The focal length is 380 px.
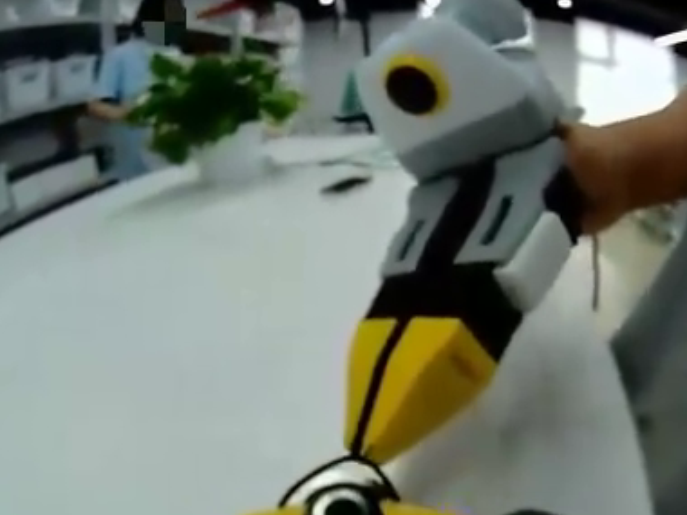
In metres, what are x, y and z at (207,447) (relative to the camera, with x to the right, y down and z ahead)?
(-0.065, 0.087, 0.157)

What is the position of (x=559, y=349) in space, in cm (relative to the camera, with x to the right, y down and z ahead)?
(14.2, 5.5, 21.8)

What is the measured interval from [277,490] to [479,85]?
181 mm

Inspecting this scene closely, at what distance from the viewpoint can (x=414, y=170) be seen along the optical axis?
0.183 meters

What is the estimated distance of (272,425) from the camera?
0.561 ft

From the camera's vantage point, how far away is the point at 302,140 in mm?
1636

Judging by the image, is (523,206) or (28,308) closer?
(523,206)

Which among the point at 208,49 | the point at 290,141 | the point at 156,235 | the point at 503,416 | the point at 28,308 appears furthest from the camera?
the point at 208,49

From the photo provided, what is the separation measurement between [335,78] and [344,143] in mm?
3881

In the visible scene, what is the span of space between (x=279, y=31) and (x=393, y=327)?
4.769 meters

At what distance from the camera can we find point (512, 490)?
0.128 metres

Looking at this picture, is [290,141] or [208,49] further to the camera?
[208,49]

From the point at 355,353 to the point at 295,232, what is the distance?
0.325 meters

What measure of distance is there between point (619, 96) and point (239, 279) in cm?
541.4

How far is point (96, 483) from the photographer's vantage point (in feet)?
0.428

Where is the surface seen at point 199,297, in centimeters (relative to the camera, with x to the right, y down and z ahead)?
(-11.9, 3.0, 30.3)

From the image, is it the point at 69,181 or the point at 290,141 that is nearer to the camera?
the point at 290,141

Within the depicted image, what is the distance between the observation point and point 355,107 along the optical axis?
6.485ft

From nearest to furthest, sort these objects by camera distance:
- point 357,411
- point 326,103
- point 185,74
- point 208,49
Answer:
1. point 357,411
2. point 185,74
3. point 208,49
4. point 326,103

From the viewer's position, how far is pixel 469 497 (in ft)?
0.419

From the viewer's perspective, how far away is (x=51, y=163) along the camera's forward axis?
83.97 inches

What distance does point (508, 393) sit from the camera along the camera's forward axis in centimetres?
18.5

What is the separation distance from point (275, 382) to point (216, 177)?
651mm
